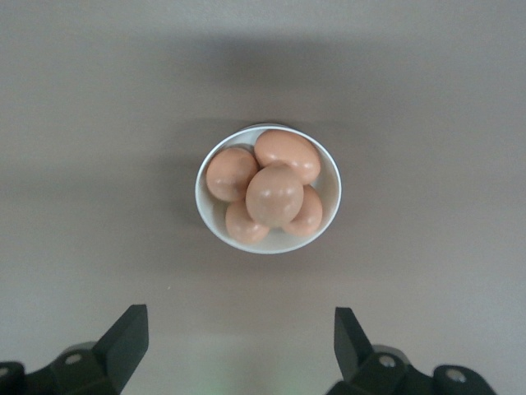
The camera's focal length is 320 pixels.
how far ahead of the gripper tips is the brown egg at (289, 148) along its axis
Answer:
9.5 cm from the fingertips.
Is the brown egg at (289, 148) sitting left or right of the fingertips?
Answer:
Right, as far as I can tell.
